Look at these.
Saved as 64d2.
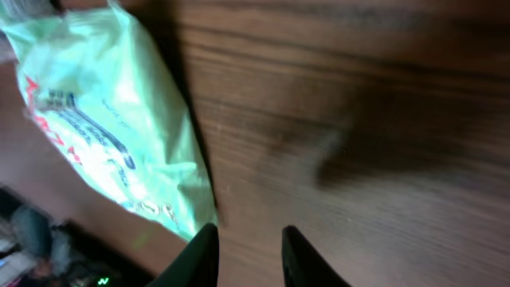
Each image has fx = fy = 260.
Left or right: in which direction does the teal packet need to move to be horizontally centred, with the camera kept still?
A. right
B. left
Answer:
A.
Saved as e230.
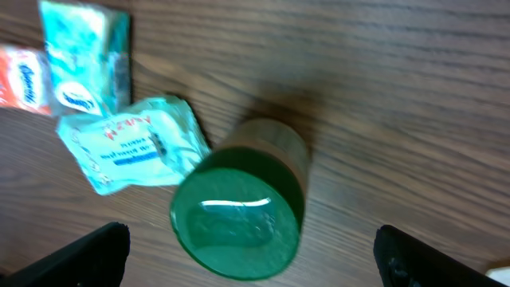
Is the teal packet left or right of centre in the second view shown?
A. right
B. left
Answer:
B.
